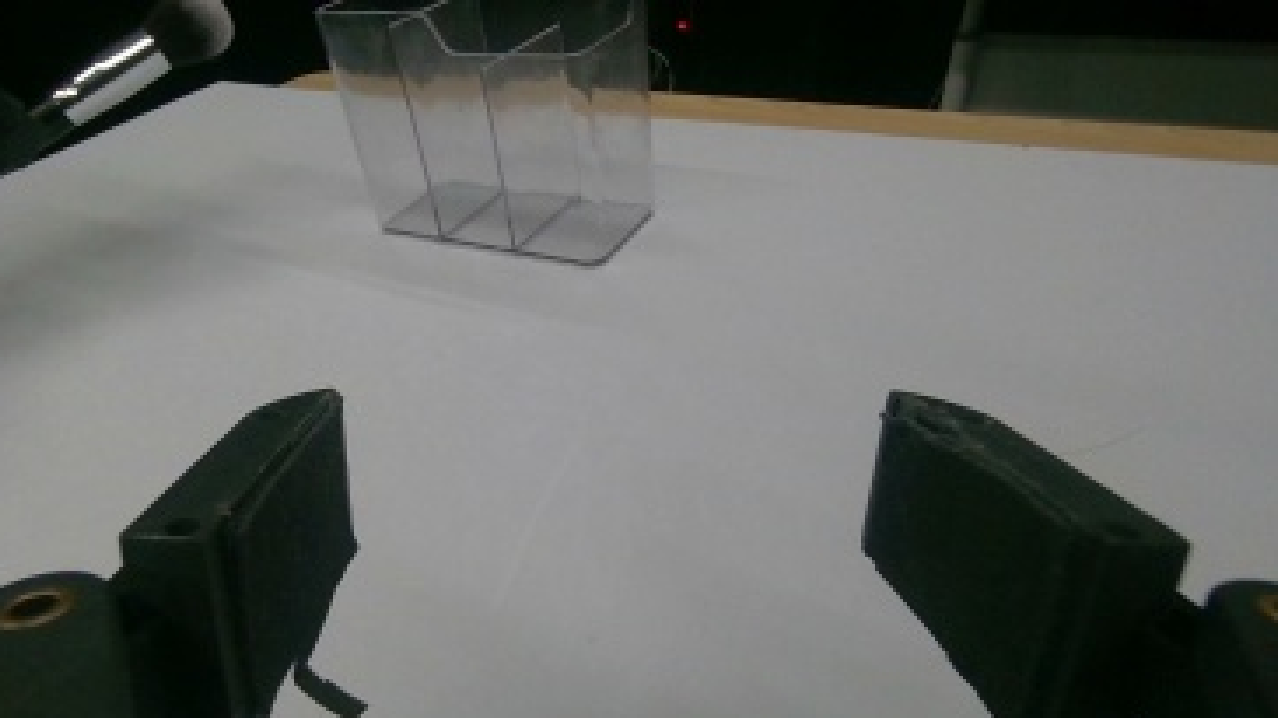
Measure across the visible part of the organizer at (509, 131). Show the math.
Actual size ≈ 13.3 cm
Opposite edges: (351, 133), (649, 133)
Apparent size = 649 - 351 = 298 px
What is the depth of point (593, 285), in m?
0.314
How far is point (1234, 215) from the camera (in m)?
0.291
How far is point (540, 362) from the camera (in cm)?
27.8
